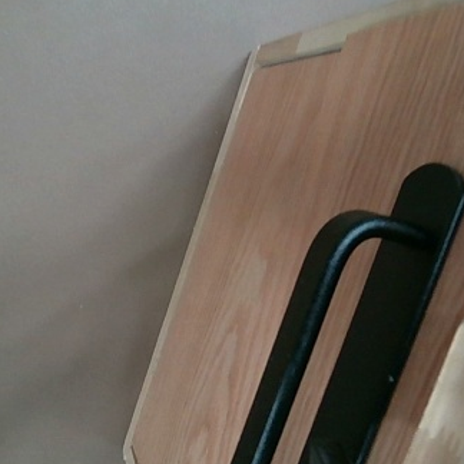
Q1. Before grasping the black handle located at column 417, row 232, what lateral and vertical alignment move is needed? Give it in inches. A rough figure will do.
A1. right by 3 / up by 2

